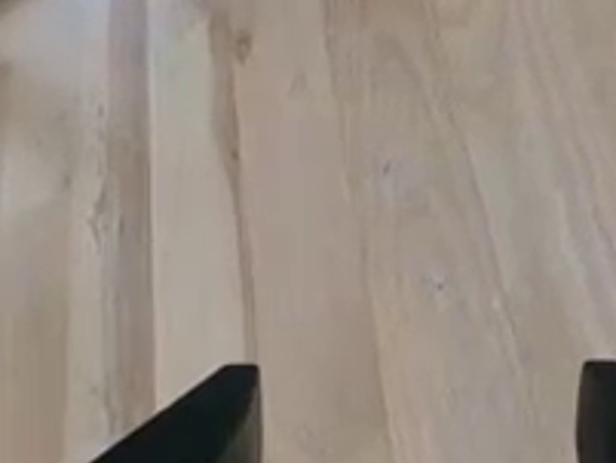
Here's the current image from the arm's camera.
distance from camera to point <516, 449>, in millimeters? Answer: 287 mm.
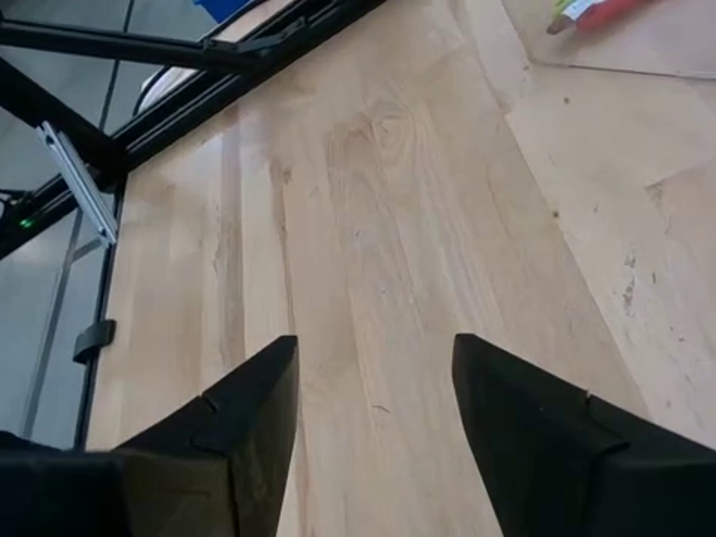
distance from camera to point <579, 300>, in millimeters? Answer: 264 mm.
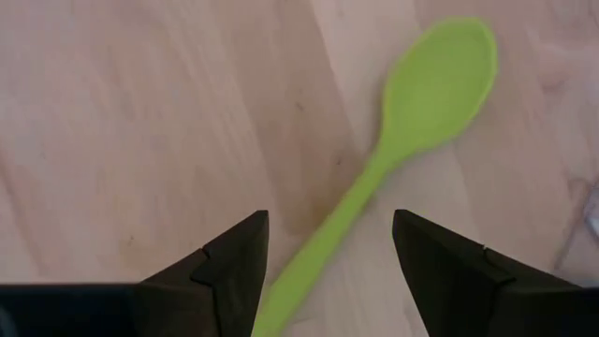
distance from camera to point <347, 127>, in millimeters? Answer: 155 mm.
